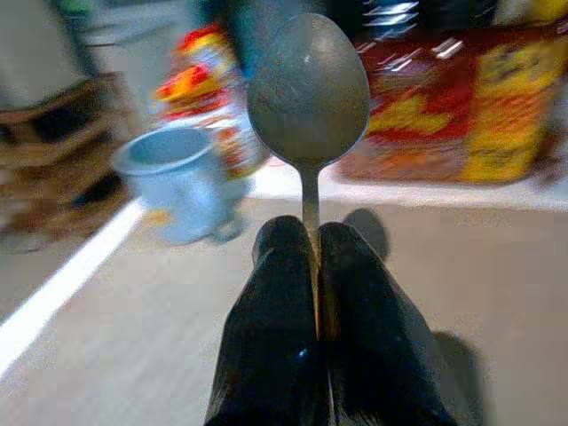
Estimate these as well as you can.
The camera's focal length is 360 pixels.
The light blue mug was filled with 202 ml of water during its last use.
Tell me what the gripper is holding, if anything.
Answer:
The gripper is holding a metal spoon between its black fingers.
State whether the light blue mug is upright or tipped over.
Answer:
Upright.
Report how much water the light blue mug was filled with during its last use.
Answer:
The light blue mug was filled with 202 ml of water.
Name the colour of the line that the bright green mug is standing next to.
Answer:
The line is white, but the mug is light blue.
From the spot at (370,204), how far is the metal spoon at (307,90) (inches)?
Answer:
8.4
